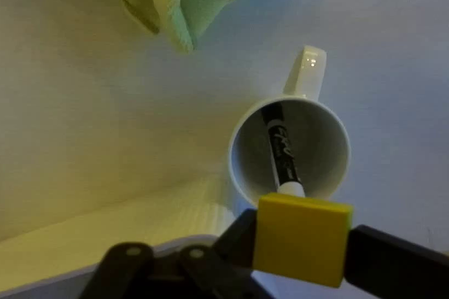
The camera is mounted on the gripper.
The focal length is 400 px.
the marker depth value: 288 mm
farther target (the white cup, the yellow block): the white cup
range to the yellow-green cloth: 273 mm
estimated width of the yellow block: 32 mm
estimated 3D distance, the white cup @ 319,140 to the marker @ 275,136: 36 mm
